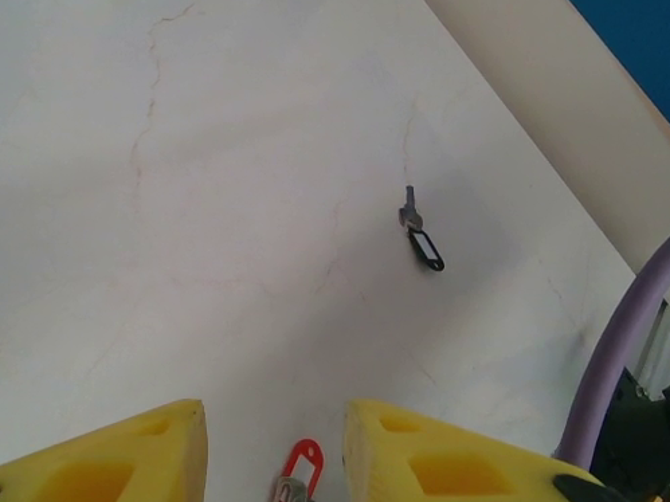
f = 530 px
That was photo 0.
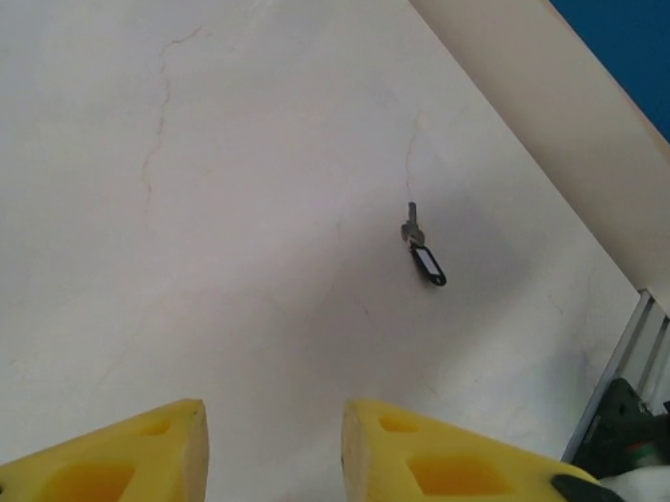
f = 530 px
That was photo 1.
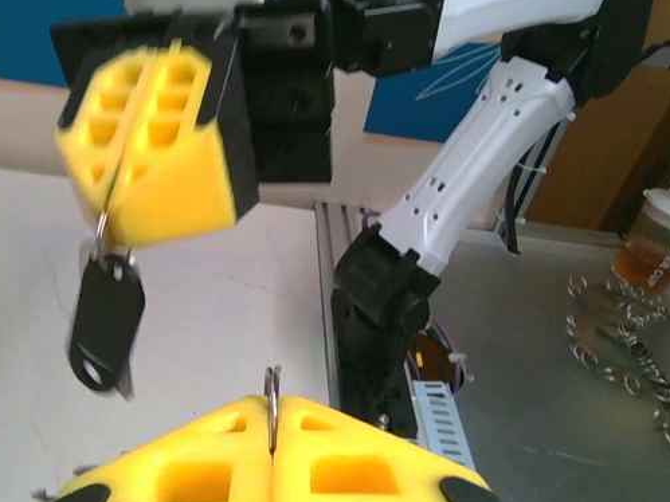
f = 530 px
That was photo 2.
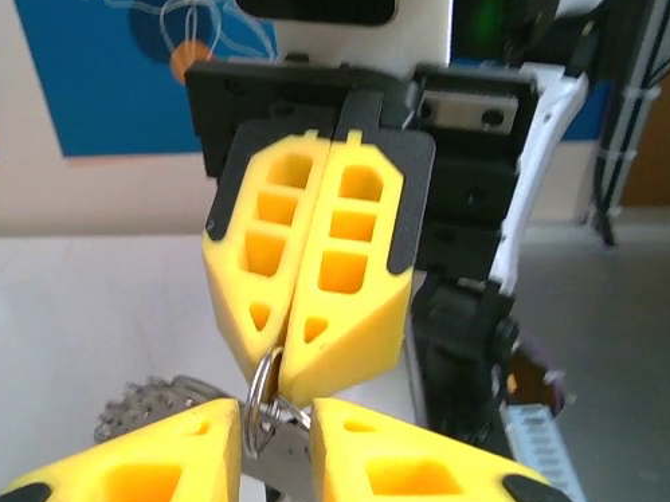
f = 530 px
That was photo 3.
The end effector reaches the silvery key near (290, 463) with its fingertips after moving 0.003 m to the right, 0.022 m down and 0.010 m forward.
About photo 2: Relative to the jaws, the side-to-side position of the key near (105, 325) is 0.045 m to the left.
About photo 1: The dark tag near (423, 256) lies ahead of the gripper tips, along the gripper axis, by 0.345 m.
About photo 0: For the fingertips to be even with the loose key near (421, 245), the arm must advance 0.338 m.
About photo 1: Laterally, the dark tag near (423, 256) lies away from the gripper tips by 0.136 m to the right.
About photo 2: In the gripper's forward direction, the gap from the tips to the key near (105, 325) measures 0.047 m.
